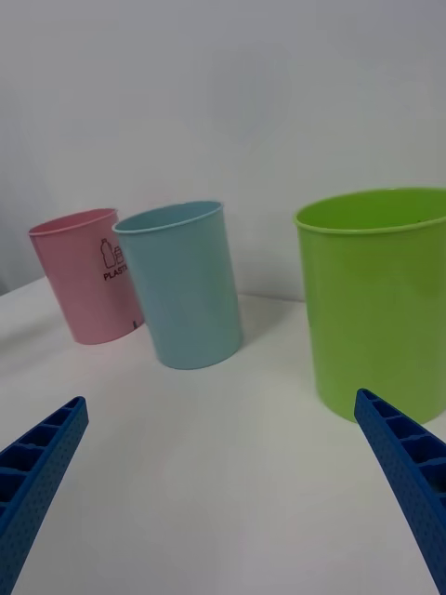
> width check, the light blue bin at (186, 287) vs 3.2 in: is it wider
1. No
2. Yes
2.
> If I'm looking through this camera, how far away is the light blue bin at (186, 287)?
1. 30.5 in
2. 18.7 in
2.
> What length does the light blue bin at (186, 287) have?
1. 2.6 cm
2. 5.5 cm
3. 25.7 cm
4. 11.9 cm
3.
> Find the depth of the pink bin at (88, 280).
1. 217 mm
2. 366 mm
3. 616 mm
3.
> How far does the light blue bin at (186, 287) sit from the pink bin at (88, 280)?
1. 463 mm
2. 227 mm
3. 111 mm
2.
